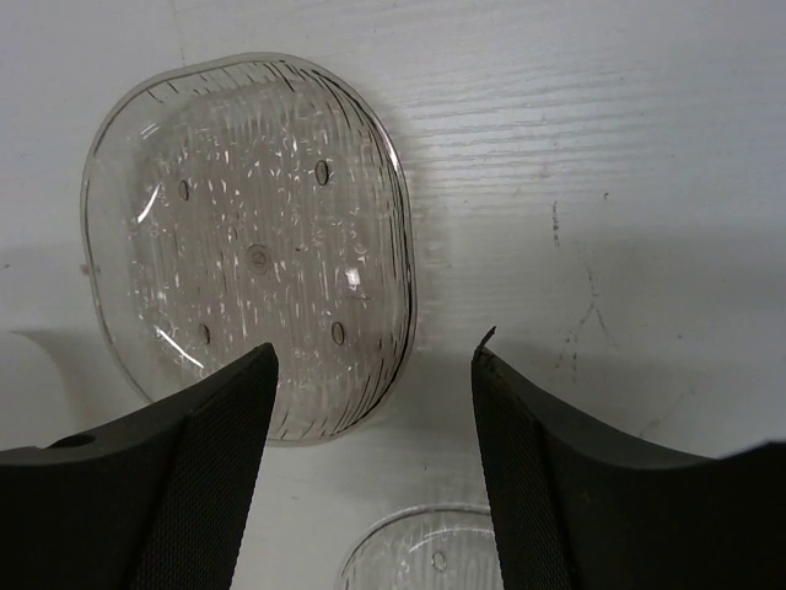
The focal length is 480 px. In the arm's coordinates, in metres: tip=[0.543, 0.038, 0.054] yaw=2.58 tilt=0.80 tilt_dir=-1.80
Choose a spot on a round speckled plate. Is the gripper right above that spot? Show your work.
Round speckled plate: pixel (247, 202)
Spot straight below the gripper: (408, 333)
Gap right in the picture ≈ -0.069 m
Gap up in the picture ≈ 0.050 m
Picture right, in the arm's axes = (cos(yaw), sin(yaw)) = (cos(2.58), sin(2.58)) = (-0.846, 0.533)
Picture up, in the arm's axes = (-sin(yaw), cos(yaw)) = (-0.533, -0.846)
Move = gap right · picture right + gap up · picture up = -0.069 · (-0.846, 0.533) + 0.050 · (-0.533, -0.846) = (0.032, -0.079) m
Goal = tip + move = (0.543, 0.038) + (0.032, -0.079) = (0.575, -0.041) m
Length of the move = √(0.032² + (-0.079)²) = 0.085 m
Lined up (within 0.02 m)? 0.085 ≥ 0.02, so no
